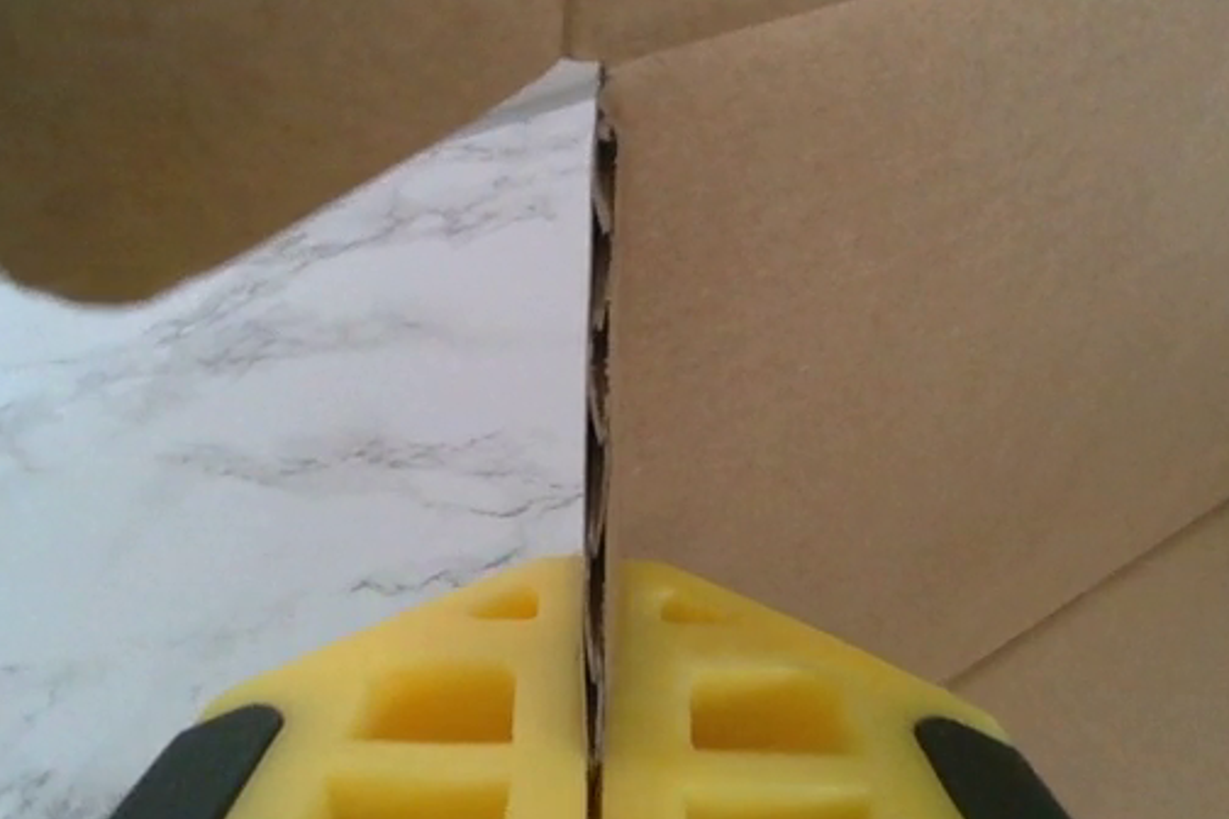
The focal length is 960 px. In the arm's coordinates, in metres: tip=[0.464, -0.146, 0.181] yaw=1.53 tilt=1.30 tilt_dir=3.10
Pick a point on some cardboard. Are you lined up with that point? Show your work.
Cardboard: pixel (1193, 708)
Where the gripper would land, going straight down: below the image
Offset right in the image ≈ 0.154 m
Offset up in the image ≈ 0.056 m
Image right, in the arm's axes = (cos(yaw), sin(yaw)) = (cos(1.53), sin(1.53)) = (0.041, 0.999)
Image up, in the arm's axes = (-sin(yaw), cos(yaw)) = (-0.999, 0.041)
Move = offset right × image right + offset up × image up = 0.154 × (0.041, 0.999) + 0.056 × (-0.999, 0.041) = (-0.050, 0.156) m
Target = tip + move = (0.464, -0.146) + (-0.050, 0.156) = (0.414, 0.010) m
Length of the move = √((-0.050)² + 0.156²) = 0.164 m
Lined up (within 0.02 m)? 0.164 ≥ 0.02, so no
